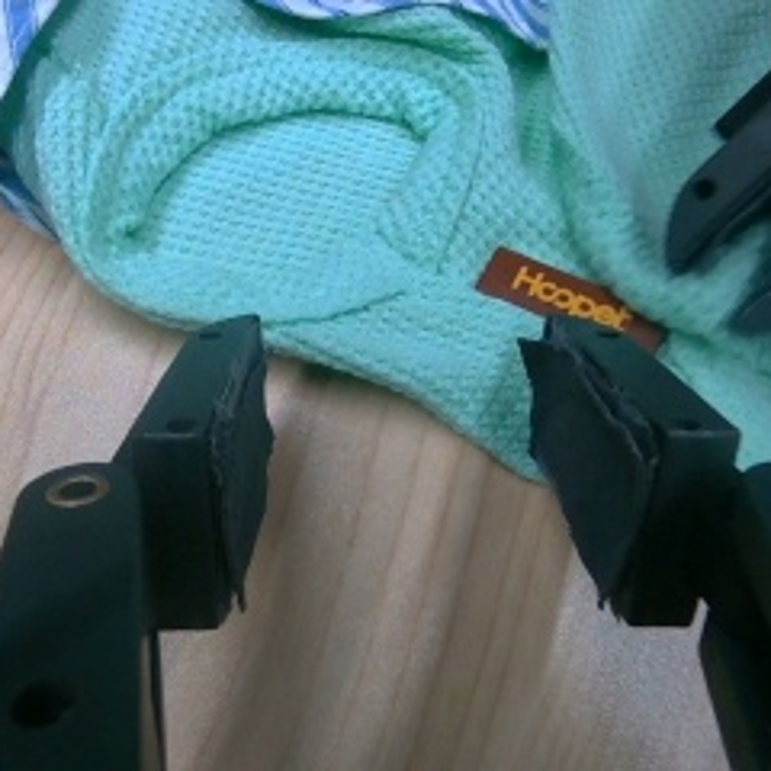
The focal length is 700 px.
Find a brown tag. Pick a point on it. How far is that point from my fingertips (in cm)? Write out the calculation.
Where the fingertips would meet: pixel (416, 425), depth ≈ 11.2 cm
Brown tag: pixel (525, 281), depth ≈ 10.9 cm
Ahead = object depth − fingertip depth = 10.9 − 11.2 = -0.3 cm
Right of the fingertips ≈ 1.7 cm
Down from the fingertips ≈ -2.3 cm
Straight-line distance = √(ahead² + right² + down²) = √((-0.3)² + 1.7² + (-2.3)²) = 2.9 cm
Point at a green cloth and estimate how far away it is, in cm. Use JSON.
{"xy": [284, 168], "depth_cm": 12.5}
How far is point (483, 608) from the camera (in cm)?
9.9
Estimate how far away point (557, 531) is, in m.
0.10
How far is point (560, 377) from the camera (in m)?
0.08
